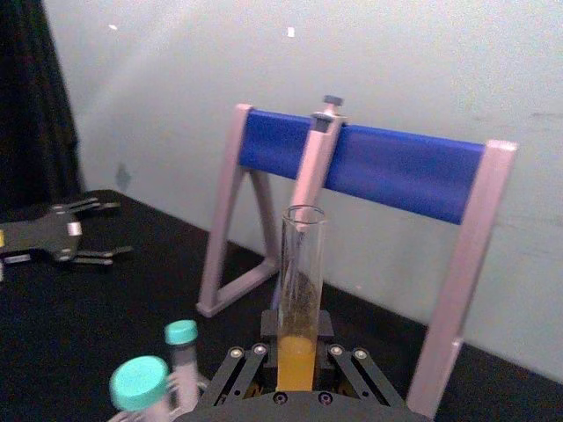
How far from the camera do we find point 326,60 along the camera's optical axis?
0.451 m

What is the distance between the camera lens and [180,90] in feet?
2.096

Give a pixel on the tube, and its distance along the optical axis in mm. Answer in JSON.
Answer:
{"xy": [300, 265], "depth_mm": 121}

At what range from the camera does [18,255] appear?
35.8 cm

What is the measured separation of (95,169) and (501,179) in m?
0.944

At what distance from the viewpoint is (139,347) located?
412 mm

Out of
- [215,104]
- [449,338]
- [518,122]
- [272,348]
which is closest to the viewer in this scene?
[272,348]

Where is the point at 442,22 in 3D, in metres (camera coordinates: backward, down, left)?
(-0.361, -0.199, -0.172)

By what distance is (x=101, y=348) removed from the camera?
0.408 metres

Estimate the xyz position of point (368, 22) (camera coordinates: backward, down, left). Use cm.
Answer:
(-40.6, -22.4, -10.5)

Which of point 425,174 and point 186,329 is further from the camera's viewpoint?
point 425,174

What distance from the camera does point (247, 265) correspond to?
595mm

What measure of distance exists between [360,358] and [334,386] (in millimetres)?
15

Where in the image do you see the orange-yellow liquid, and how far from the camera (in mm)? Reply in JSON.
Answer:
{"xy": [298, 362], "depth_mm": 136}

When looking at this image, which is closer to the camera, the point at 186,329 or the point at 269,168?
the point at 186,329

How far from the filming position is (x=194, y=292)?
0.516 metres

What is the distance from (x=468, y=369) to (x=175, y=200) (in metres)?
0.603

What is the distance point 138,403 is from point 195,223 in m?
0.528

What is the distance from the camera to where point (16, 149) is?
91.3 centimetres
